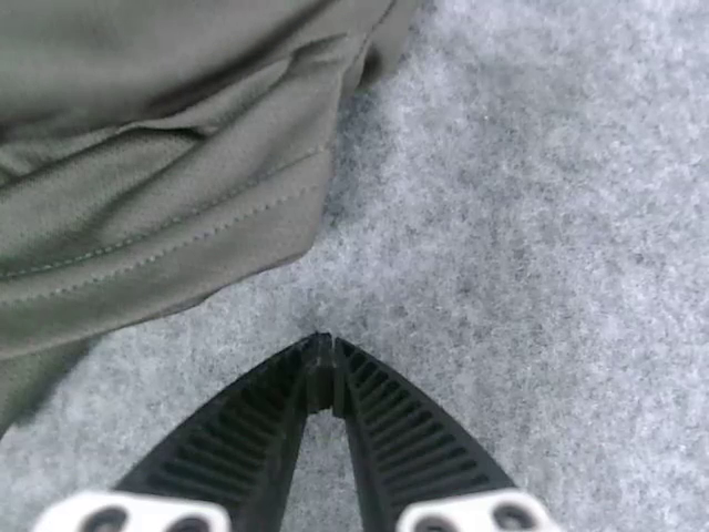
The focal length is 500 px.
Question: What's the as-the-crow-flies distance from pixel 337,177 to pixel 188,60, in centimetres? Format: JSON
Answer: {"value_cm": 4.6}

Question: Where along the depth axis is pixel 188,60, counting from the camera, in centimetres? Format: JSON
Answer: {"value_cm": 12.3}

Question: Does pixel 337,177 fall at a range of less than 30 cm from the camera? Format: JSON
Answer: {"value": true}

